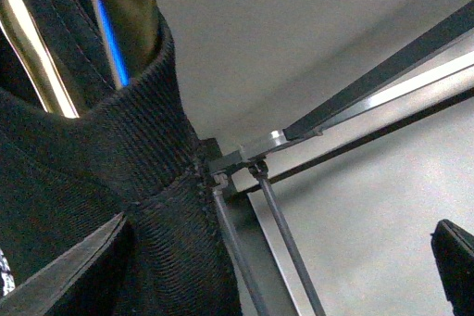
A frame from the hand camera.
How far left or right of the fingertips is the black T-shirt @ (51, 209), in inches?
left 2.9
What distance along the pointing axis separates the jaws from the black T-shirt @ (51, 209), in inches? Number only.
0.7
